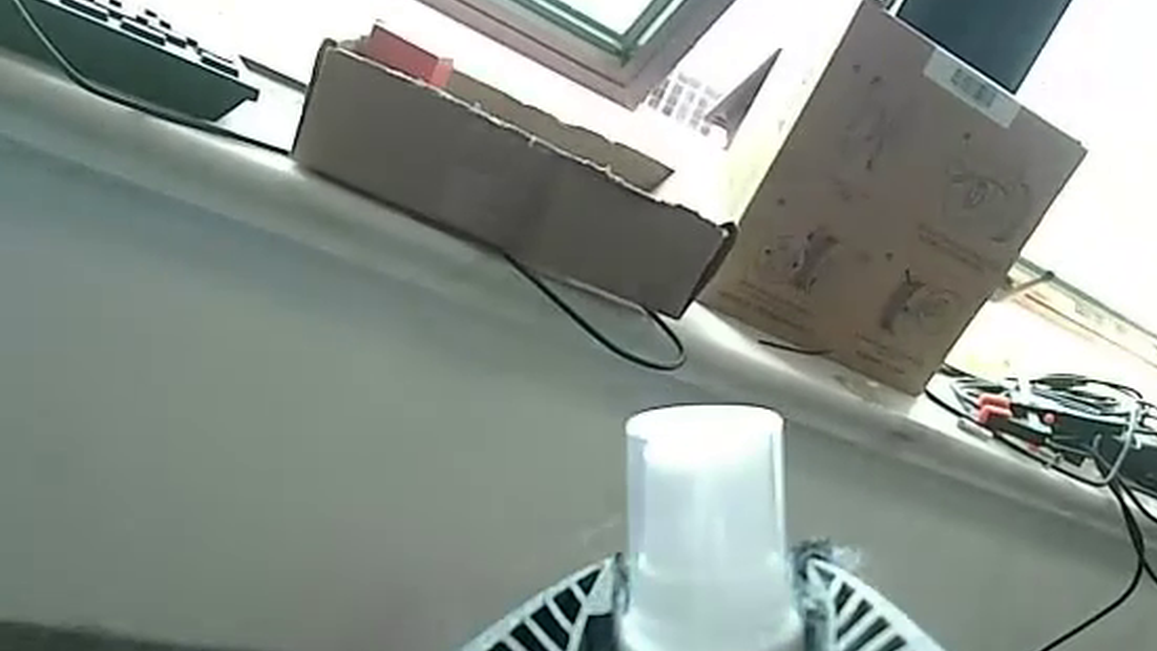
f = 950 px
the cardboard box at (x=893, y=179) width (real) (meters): 0.19
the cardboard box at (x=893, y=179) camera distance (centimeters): 54
